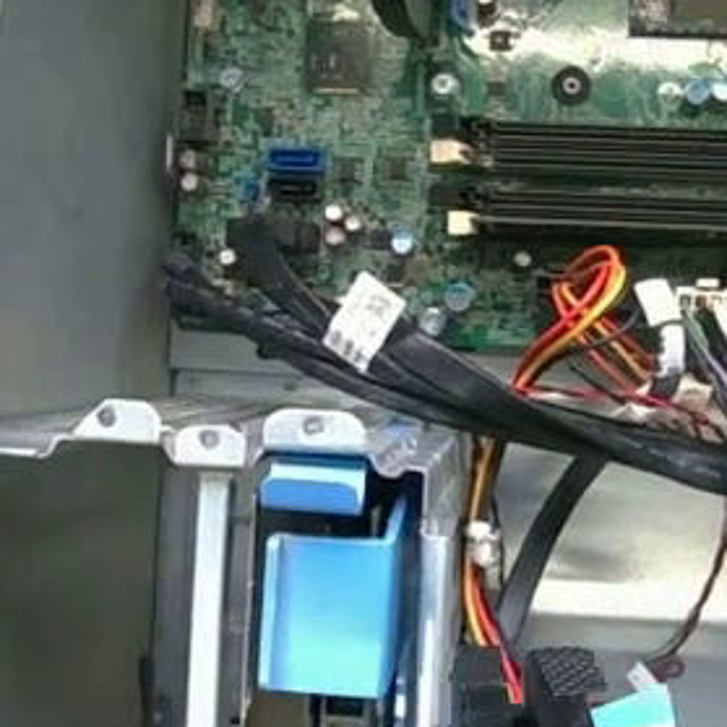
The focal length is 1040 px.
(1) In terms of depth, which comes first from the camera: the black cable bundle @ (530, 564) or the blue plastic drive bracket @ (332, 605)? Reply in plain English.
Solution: The blue plastic drive bracket is closer.
